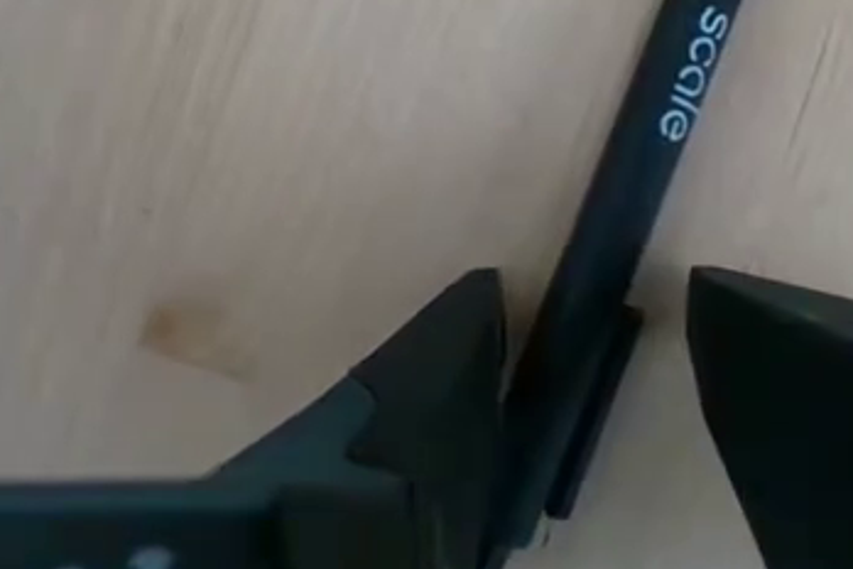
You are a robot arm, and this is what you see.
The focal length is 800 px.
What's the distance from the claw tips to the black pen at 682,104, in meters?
Approx. 0.030 meters
